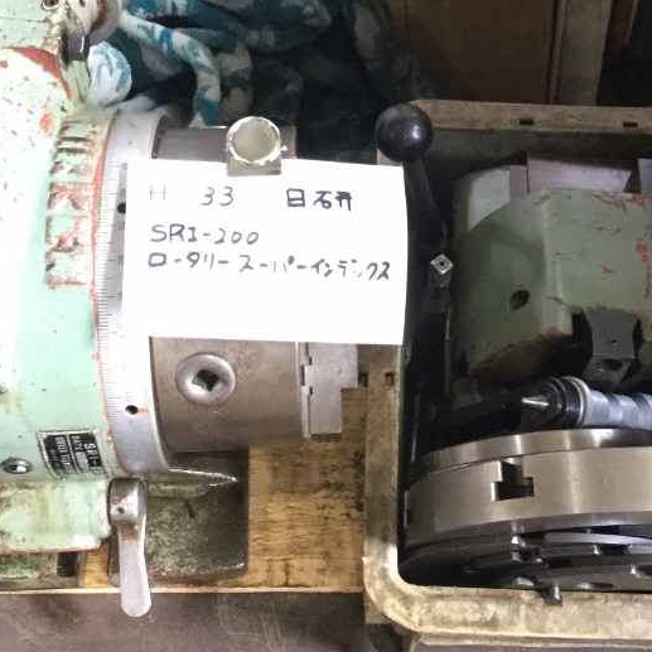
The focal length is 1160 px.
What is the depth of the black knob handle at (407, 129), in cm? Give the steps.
Opposite edges: (373, 132), (433, 132)
True size ≈ 3.8 cm
Size in pixels = 433 − 373 = 60 px
Distance from the camera = focal length × true size / size in pixels = 1160 × 3.8 / 60 = 73.5 cm
